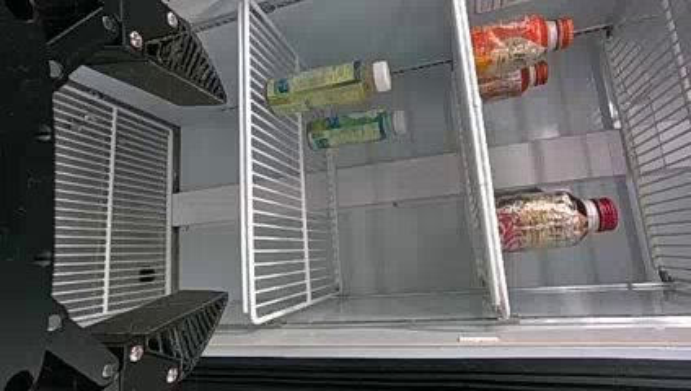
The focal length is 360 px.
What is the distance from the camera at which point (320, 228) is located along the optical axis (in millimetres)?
738

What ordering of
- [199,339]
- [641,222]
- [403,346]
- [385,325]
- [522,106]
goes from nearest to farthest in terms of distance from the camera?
[199,339] → [403,346] → [385,325] → [641,222] → [522,106]

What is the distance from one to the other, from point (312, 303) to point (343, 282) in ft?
0.590

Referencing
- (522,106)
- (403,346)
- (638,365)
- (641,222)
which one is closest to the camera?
(638,365)

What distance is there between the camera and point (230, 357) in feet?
1.155

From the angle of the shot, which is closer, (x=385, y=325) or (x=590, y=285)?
(x=385, y=325)

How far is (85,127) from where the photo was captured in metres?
0.722

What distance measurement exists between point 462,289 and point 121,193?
76.2 centimetres

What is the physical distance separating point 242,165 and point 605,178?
632mm

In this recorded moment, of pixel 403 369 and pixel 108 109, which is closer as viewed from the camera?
pixel 403 369

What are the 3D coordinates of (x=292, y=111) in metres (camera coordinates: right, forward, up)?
(-0.086, 0.523, 0.122)

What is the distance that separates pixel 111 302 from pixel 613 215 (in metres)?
0.891

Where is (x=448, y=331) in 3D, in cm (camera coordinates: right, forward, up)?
(10.0, 36.2, -14.1)

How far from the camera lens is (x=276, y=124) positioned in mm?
601

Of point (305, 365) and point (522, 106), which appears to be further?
point (522, 106)

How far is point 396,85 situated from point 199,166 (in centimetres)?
54.9

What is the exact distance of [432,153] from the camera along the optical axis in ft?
2.439

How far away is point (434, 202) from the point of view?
2.403 ft

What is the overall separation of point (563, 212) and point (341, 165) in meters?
0.489

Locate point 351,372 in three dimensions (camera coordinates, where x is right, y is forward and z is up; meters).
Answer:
(0.000, 0.318, -0.161)

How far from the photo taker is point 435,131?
74.7cm

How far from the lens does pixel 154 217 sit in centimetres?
86.4

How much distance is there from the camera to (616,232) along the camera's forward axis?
24.92 inches
